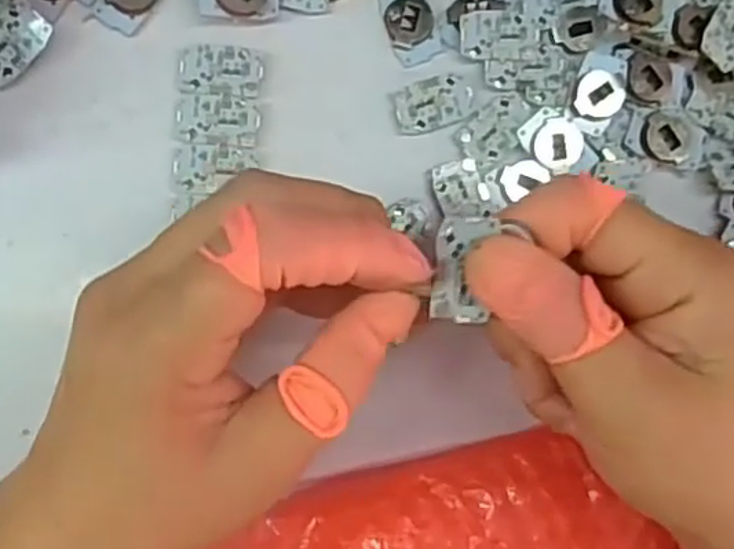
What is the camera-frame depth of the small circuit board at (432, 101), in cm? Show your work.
Edge pixels: (393, 114), (474, 91)
Real span across the view ≈ 3.1 cm
Span in pixels = √((474 − 393)² + (114 − 91)²) = 84 px
Focal length ≈ 800 px
Depth = focal length × real span ÷ span in pixels = 800 × 3.1 ÷ 84 = 29.5 cm
